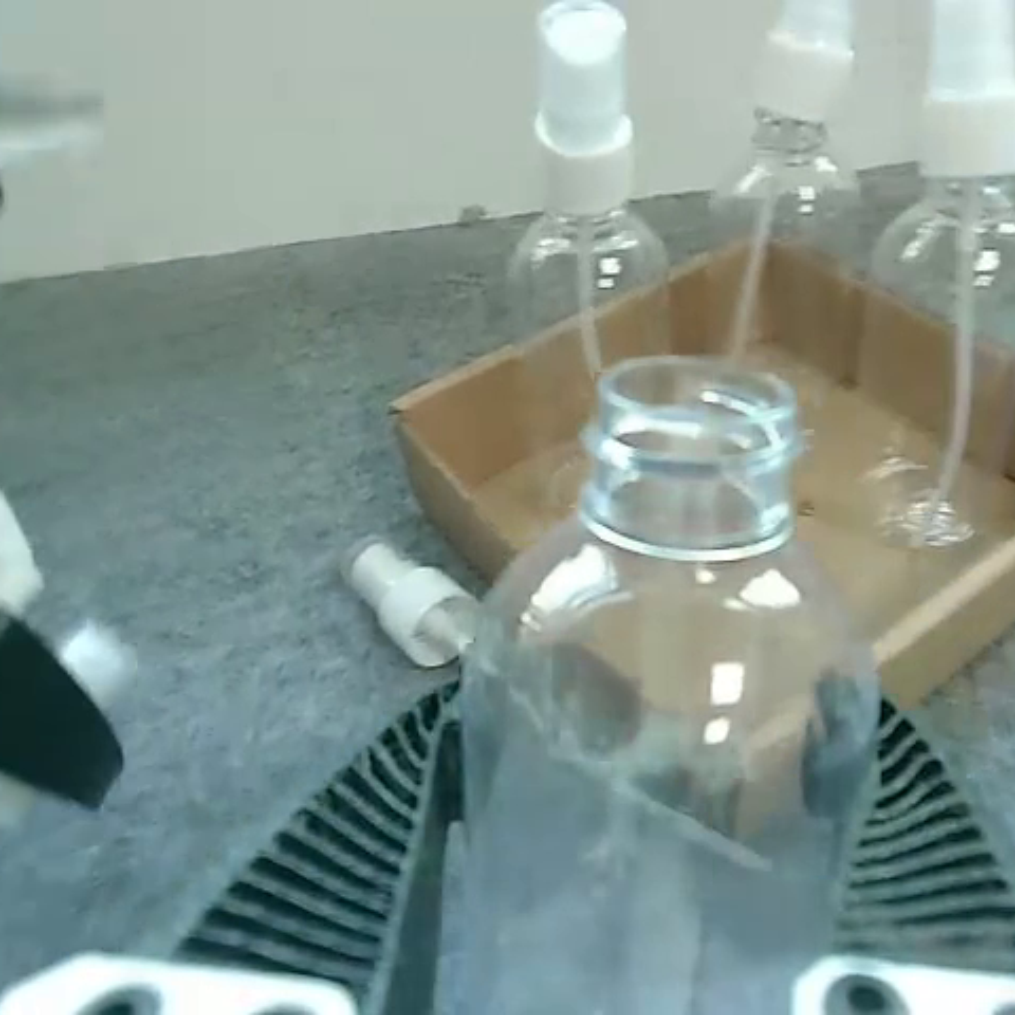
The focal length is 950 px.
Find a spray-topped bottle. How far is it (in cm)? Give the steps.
Position in the image: (588, 252)
Endpoints: (512, 257), (667, 257)
Size in pixels = 667 - 512 = 155 px
Actual size ~ 3.9 cm
Depth = focal length * actual size / size in pixels = 950 * 3.9 / 155 = 23.9 cm
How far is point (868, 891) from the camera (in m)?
0.09
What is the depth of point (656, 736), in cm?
10.0
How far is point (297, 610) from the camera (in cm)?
27.8
